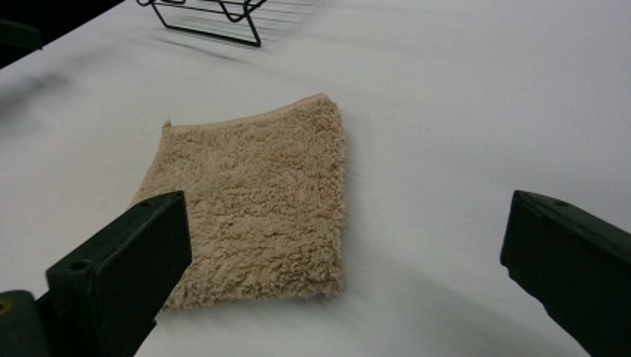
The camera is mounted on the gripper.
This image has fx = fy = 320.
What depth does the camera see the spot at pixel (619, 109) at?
Its depth is about 6.6in.

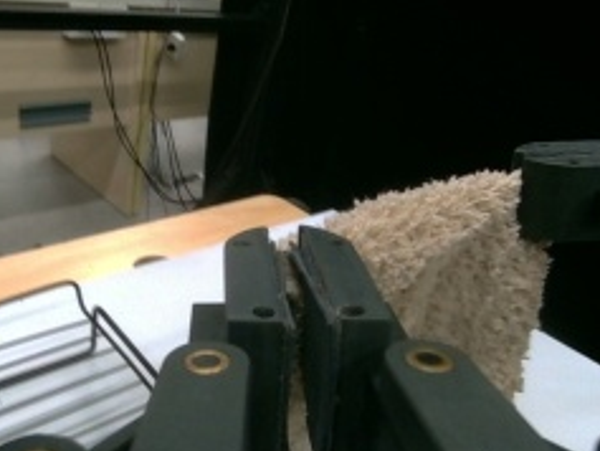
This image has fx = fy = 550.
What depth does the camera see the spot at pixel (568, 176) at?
Its depth is about 6.5in.

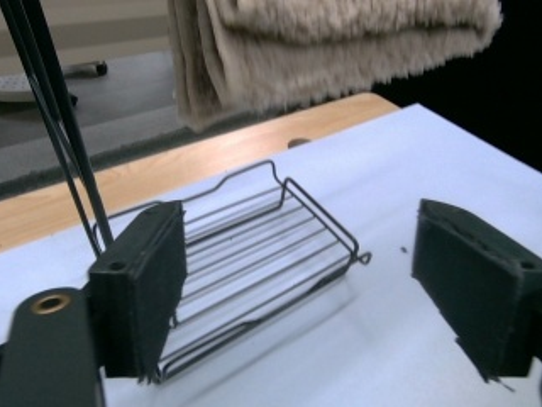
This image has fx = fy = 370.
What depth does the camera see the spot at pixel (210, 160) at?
Its depth is about 19.6in.

